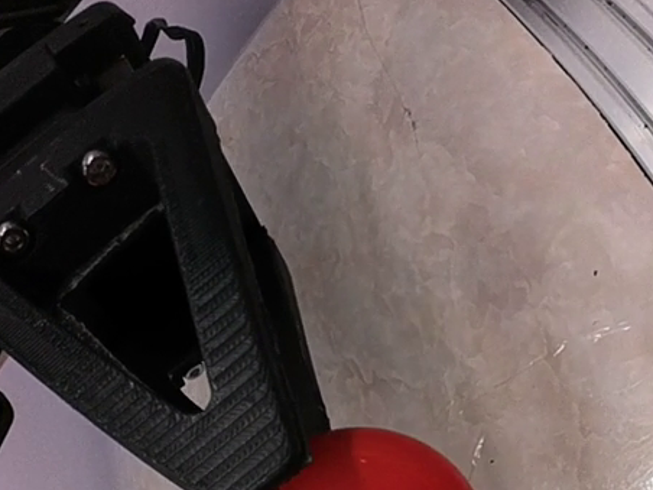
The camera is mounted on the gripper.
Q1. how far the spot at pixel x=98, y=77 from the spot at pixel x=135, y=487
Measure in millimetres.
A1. 645 millimetres

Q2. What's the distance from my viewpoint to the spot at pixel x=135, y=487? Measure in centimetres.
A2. 59.7 centimetres

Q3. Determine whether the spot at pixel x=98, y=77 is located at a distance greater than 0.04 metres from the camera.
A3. yes

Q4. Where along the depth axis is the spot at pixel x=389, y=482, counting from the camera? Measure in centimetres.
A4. 8.0 centimetres

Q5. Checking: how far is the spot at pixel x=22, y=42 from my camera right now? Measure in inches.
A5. 5.9 inches

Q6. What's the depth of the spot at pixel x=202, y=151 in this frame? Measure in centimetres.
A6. 9.1 centimetres

